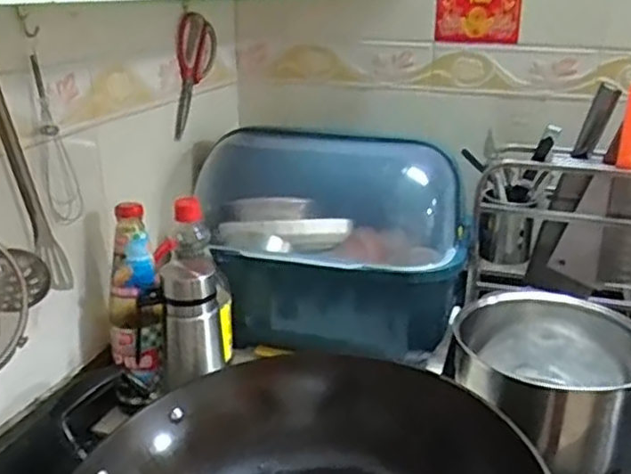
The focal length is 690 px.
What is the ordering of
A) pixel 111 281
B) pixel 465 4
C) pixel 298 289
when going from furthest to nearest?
pixel 465 4
pixel 298 289
pixel 111 281

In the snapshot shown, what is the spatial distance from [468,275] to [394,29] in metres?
0.408

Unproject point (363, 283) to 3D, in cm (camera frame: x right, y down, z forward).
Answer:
(6.2, 6.0, 88.6)

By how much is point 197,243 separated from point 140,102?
0.206 metres

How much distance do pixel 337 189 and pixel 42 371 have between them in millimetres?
473

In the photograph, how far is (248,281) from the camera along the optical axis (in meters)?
0.979

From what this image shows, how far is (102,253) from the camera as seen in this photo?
0.889 m

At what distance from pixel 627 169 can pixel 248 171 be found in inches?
21.42

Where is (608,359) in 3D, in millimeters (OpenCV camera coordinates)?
(404, 169, 943)

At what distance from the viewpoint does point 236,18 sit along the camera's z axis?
1.187 metres

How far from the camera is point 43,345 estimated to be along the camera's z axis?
2.734 ft

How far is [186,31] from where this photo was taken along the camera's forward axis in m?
1.034

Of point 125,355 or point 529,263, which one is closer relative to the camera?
point 125,355

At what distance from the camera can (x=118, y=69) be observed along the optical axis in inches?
35.56

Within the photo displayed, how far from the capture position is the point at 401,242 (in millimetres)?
1019

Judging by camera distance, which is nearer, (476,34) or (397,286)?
(397,286)

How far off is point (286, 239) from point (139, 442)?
37.7 centimetres

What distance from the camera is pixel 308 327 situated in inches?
38.49

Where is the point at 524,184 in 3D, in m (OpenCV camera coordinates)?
(0.293, -0.073, 0.961)

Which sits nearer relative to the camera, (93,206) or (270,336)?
(93,206)

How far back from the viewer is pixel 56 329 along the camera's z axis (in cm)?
84.2

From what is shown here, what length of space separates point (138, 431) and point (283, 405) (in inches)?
6.22

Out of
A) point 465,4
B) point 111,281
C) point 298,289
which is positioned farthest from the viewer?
point 465,4
